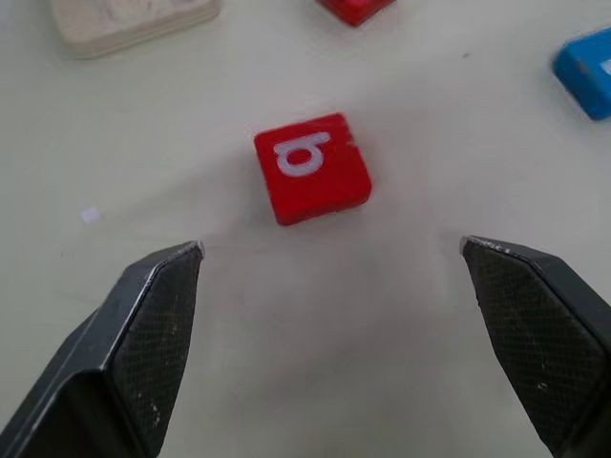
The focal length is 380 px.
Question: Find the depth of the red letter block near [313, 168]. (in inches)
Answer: Roughly 4.6 in.

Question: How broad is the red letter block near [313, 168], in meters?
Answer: It measures about 0.030 m.

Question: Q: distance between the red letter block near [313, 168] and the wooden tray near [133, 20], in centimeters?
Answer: Straight line: 9.8 cm.

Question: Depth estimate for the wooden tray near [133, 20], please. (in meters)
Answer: Somewhere near 0.145 m.

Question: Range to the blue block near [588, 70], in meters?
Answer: The blue block near [588, 70] sits about 0.129 m away.

